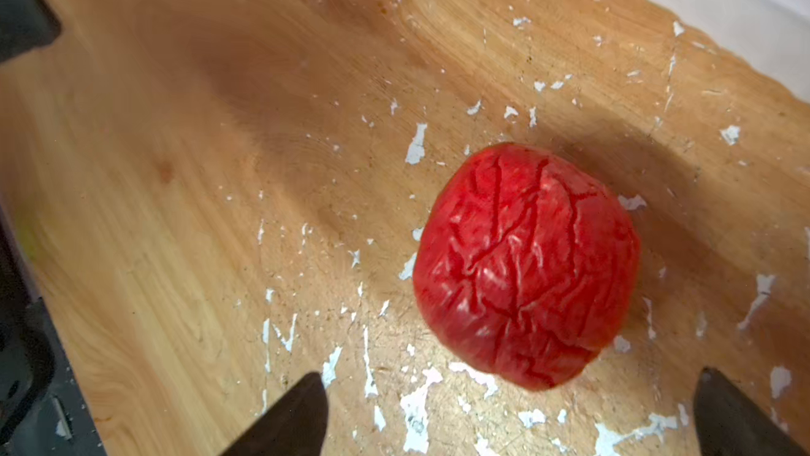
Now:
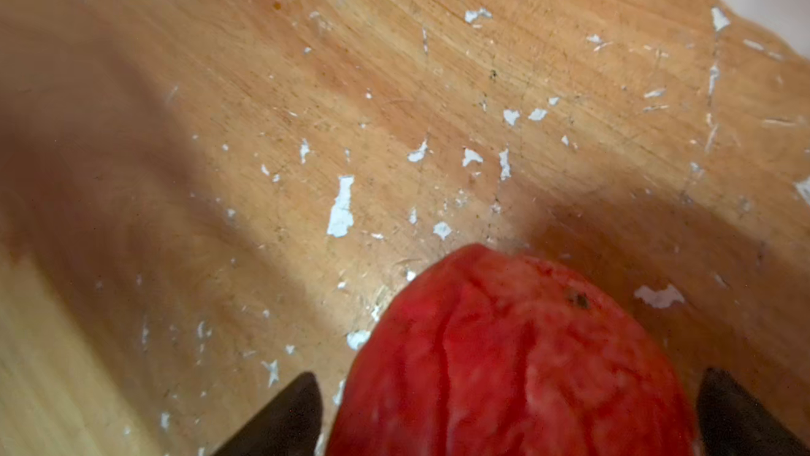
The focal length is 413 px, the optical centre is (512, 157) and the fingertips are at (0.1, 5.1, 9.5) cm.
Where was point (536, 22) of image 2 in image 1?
[560, 27]
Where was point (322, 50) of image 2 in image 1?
[412, 40]
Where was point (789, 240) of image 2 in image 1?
[715, 166]
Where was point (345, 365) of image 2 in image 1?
[409, 251]
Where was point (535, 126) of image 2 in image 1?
[555, 92]
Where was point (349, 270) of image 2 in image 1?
[419, 186]
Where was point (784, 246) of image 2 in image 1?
[712, 169]
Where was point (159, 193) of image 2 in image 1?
[284, 134]
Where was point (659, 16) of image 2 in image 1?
[640, 26]
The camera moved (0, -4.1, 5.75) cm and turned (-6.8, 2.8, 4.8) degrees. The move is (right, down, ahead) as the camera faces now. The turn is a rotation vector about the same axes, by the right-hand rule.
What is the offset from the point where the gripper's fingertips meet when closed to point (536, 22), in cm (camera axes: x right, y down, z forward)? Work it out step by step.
Same point in image 1: (560, 27)
Lens distortion: small, but non-square pixels can throw off triangulation
Depth by eye: about 12.5 cm
Right of the camera: about 0.7 cm
Down from the camera: about -3.8 cm
From the fingertips = (right, down, depth) - fingertips = (0.7, -3.8, 12.5) - (0.1, 5.1, 9.5) = (0.6, -8.9, 3.0) cm
Is that point where the fingertips would close? no
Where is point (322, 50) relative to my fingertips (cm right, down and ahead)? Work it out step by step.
Same point in image 1: (412, 40)
Lens distortion: small, but non-square pixels can throw off triangulation
Depth by eye: about 14.7 cm
Right of the camera: about -6.8 cm
Down from the camera: about -3.5 cm
From the fingertips = (right, down, depth) - fingertips = (-6.8, -3.5, 14.7) - (0.1, 5.1, 9.5) = (-6.9, -8.6, 5.2) cm
Is that point where the fingertips would close? no
